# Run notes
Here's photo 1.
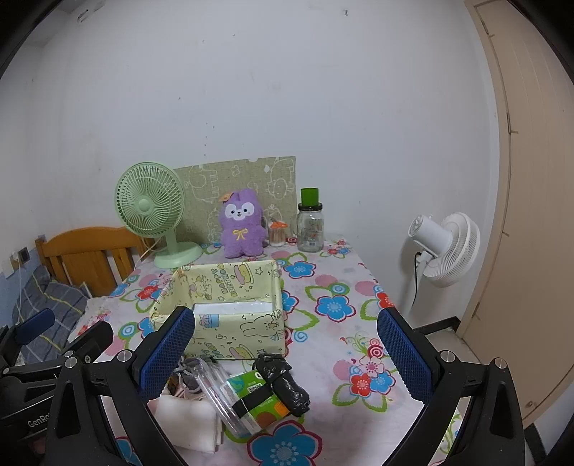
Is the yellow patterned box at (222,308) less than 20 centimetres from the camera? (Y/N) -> N
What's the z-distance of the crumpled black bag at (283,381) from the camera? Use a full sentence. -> The distance from the camera to the crumpled black bag at (283,381) comes out to 23.4 centimetres.
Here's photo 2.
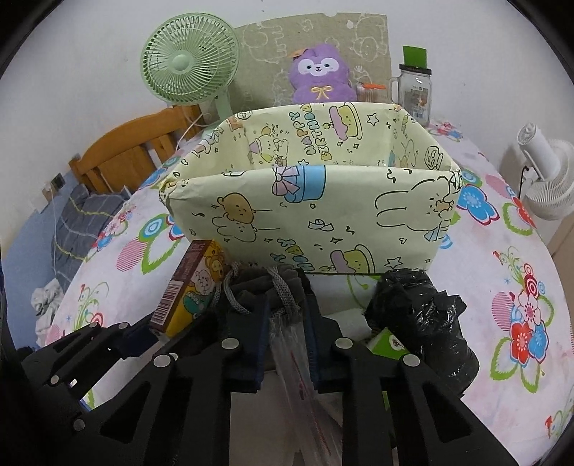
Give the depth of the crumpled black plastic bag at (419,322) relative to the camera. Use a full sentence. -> The z-distance from the camera to the crumpled black plastic bag at (419,322) is 10.1 centimetres.
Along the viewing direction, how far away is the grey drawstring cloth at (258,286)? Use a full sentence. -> Judging by eye, the grey drawstring cloth at (258,286) is 13.8 centimetres from the camera.
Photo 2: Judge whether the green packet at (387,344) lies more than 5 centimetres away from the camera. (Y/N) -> Y
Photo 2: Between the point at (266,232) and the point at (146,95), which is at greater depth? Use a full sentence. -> As for the point at (266,232) and the point at (146,95), the farther away is the point at (146,95).
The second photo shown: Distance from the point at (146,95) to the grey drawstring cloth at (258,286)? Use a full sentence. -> The direct distance between the grey drawstring cloth at (258,286) and the point at (146,95) works out to 78.7 centimetres.
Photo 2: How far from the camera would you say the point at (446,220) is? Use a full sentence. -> The range from the camera to the point at (446,220) is 11.1 centimetres.
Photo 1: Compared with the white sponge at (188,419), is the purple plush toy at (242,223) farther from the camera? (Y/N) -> Y
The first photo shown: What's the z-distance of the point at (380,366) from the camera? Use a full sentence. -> The point at (380,366) has a depth from the camera of 27.3 centimetres.
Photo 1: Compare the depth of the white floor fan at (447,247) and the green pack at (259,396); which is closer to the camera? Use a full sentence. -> Depth-wise, of the white floor fan at (447,247) and the green pack at (259,396), the nearer is the green pack.
